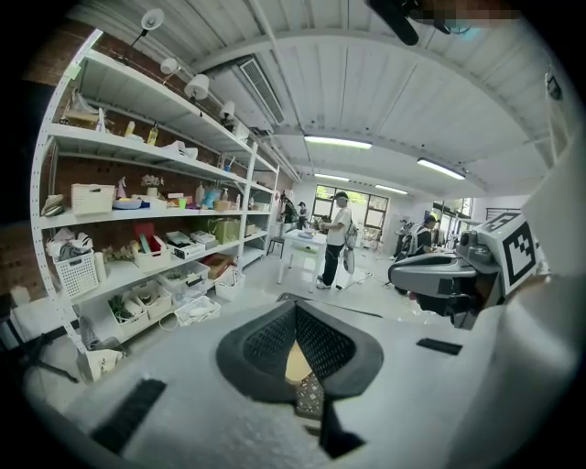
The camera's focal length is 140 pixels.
Operator: Is distance camera to the spot at pixel (194, 295) smaller than 0.8 metres?
Robot: no
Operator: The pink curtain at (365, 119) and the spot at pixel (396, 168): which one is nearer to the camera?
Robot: not in frame
Operator: Where in the image can you see a person?
Robot: (336, 239)
Operator: What's the 3D distance the spot at pixel (232, 244) to the container at (295, 362)?
Robot: 1.6 metres
